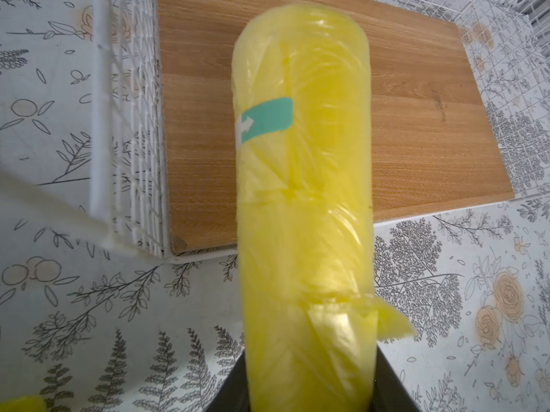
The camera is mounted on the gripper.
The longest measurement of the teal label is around 0.021 m.
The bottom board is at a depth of 0.210 m.
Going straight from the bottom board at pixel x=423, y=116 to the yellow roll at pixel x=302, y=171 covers 0.183 m.
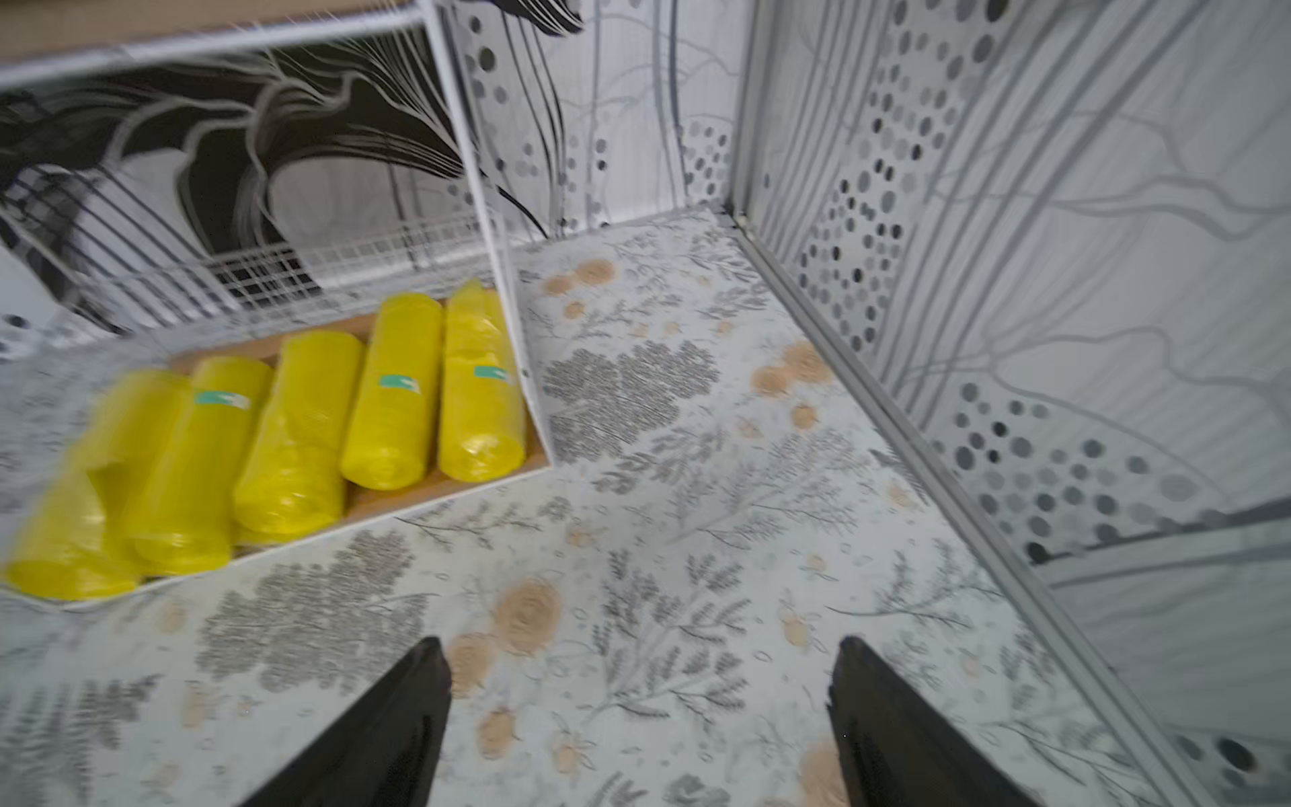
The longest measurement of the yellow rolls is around 0.137 m.
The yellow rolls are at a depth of 0.277 m.
